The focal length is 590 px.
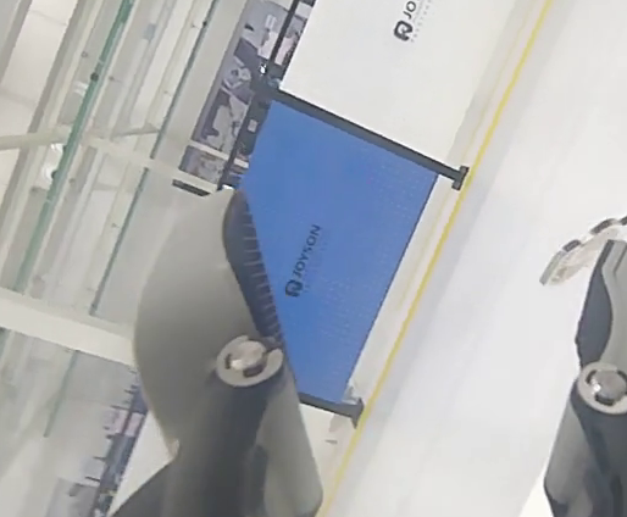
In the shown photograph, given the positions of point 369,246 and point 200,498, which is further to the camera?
point 369,246

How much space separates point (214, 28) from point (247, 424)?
491.8 cm

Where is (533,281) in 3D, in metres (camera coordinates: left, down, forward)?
(-0.792, 0.084, 2.028)

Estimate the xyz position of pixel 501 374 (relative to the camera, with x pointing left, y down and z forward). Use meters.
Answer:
(-0.662, 0.416, 2.006)

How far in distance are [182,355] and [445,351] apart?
8.325 ft

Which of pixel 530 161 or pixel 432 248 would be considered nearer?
pixel 530 161

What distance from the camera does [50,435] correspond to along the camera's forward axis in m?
4.537

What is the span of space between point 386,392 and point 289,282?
2.561ft

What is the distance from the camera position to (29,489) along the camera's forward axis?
15.161 feet

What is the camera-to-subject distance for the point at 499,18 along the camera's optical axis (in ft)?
9.703

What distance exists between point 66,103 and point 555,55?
3.712m

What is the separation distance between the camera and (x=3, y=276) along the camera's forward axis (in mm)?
4511

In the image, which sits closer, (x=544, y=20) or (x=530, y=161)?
(x=530, y=161)

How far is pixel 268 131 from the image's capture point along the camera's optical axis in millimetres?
3119

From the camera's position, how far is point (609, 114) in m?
1.892

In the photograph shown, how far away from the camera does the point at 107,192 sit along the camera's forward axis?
15.280 ft

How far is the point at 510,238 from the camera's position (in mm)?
2322

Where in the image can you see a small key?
[576, 256]
